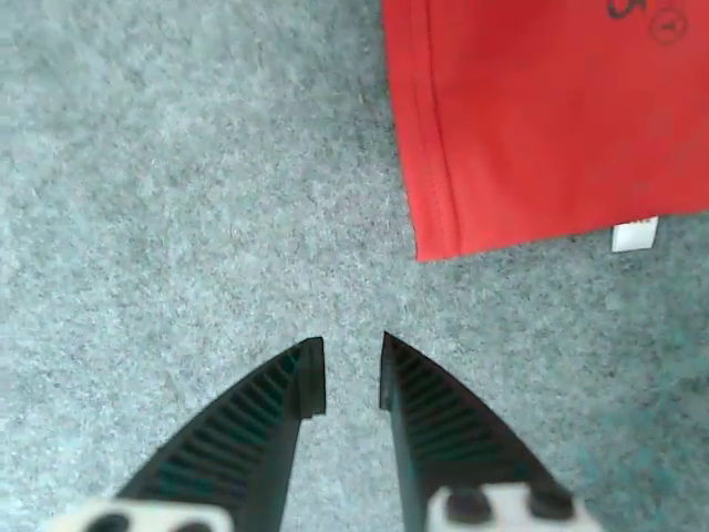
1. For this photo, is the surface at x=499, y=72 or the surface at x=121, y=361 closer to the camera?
The surface at x=499, y=72
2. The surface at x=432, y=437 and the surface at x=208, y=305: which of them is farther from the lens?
The surface at x=208, y=305
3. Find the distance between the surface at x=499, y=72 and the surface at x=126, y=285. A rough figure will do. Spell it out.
Seventeen centimetres
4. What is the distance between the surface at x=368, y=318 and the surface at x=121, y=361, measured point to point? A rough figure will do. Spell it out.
Eleven centimetres
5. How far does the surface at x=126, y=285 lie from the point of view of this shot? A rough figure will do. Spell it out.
Twenty-one centimetres
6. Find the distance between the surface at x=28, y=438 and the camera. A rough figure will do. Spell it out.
Twenty-four centimetres
